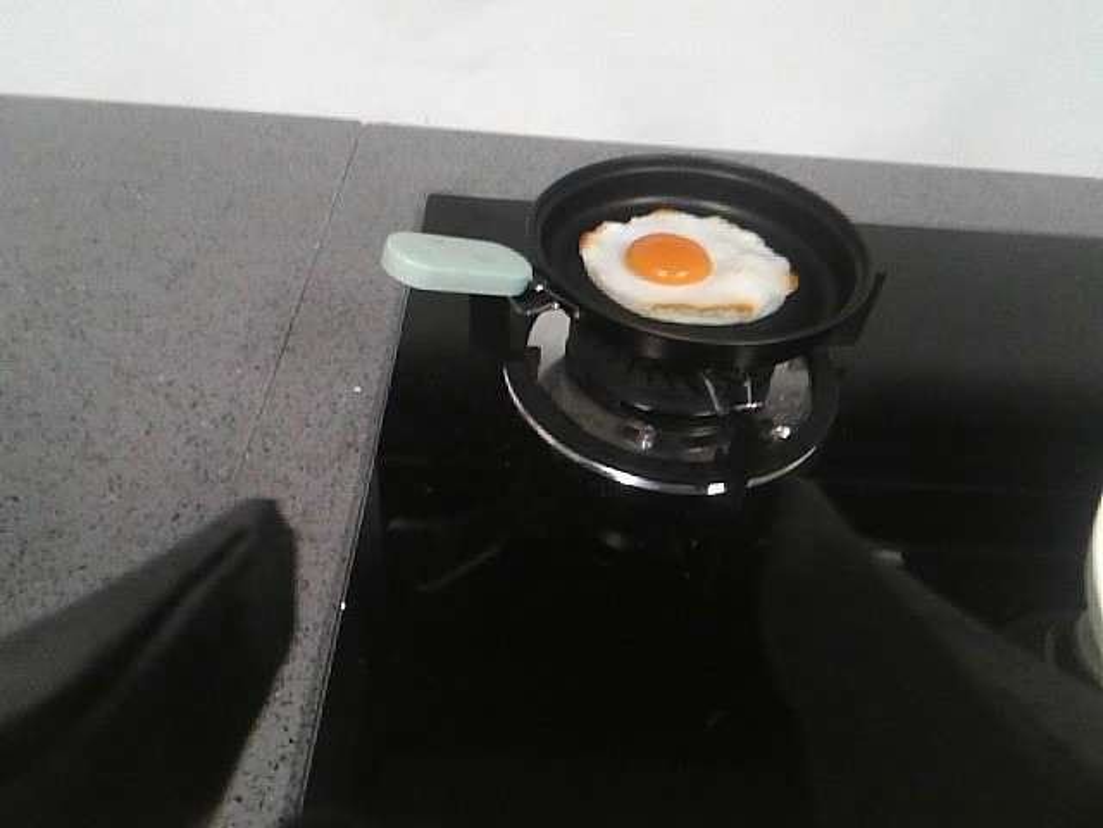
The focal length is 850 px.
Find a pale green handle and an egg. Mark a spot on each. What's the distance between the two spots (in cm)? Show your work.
Pale green handle: pixel (423, 259), depth: about 32.9 cm
Egg: pixel (673, 266), depth: about 40.4 cm
Gap in the image plane: about 10.8 cm
Depth gap = 40.4 - 32.9 = 7.5 cm
Straight-line distance = sqrt(gap in the image plane^2 + depth gap^2) = sqrt(10.8^2 + 7.5^2) = 13.1 cm
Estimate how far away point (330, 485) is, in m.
0.39
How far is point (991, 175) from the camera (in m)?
0.66
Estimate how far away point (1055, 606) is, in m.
0.37
